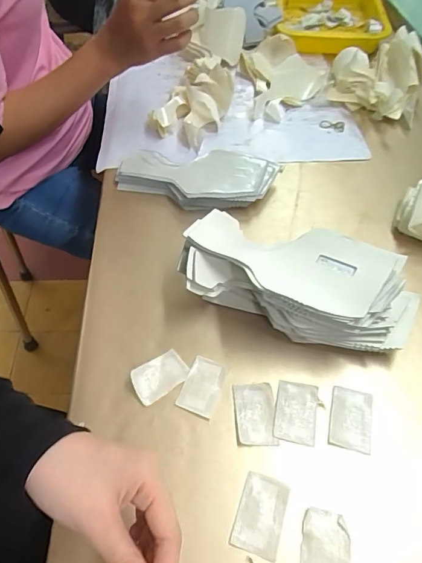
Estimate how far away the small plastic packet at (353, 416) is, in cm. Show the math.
Edges: (350, 389), (350, 450)
Real size: about 5.3 cm
Size in the image = 450 - 389 = 61 px
Focal length: about 420 px
Distance from the camera = focal length * real size / size in the image = 420 * 5.3 / 61 = 36.5 cm
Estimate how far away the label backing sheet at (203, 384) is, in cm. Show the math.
Edges: (213, 361), (192, 413)
Real size: about 5.3 cm
Size in the image = sqrt((213 - 192)^2 + (413 - 361)^2) = 56 px
Distance from the camera = focal length * real size / size in the image = 420 * 5.3 / 56 = 39.8 cm
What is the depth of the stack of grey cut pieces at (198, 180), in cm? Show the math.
Edges: (115, 180), (275, 177)
Real size: about 21.2 cm
Size in the image = sqrt((275 - 115)^2 + (180 - 177)^2) = 160 px
Distance from the camera = focal length * real size / size in the image = 420 * 21.2 / 160 = 55.6 cm
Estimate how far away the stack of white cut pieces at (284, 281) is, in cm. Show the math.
Edges: (178, 263), (418, 306)
Real size: about 24.0 cm
Size in the image = sqrt((418 - 178)^2 + (306 - 263)^2) = 244 px
Distance from the camera = focal length * real size / size in the image = 420 * 24.0 / 244 = 41.3 cm
